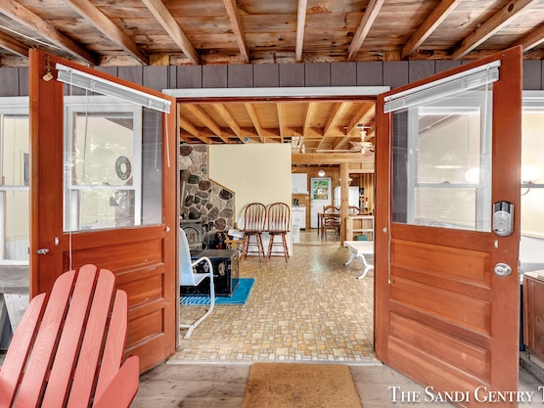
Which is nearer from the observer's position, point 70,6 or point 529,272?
point 70,6

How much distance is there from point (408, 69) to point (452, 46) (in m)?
0.35

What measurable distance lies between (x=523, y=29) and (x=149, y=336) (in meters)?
3.32

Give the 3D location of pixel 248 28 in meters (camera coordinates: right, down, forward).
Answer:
(-0.16, -1.18, 1.83)

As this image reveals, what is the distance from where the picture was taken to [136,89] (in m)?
1.88

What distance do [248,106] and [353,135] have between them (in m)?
2.66

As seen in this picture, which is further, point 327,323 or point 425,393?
point 327,323

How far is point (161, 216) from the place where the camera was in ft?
6.66

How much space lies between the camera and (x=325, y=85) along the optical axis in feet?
6.82

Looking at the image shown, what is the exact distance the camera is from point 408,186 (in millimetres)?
1866

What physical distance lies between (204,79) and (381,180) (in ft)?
5.16

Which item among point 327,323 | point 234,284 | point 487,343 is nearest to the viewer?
point 487,343

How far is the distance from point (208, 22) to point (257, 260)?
4124mm

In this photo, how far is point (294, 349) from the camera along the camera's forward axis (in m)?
2.14

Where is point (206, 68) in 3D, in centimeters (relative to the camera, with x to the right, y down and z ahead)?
(-51, -107, 215)

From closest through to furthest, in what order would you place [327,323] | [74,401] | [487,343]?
[74,401]
[487,343]
[327,323]

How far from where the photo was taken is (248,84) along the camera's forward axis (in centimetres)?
213

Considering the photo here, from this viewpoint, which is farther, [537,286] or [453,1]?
[537,286]

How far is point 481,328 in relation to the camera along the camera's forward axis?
143cm

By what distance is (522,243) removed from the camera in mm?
2227

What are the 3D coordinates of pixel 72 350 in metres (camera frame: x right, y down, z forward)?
(-0.87, 0.64, 1.22)

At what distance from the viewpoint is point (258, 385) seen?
1745 mm

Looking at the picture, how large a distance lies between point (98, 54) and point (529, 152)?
139 inches
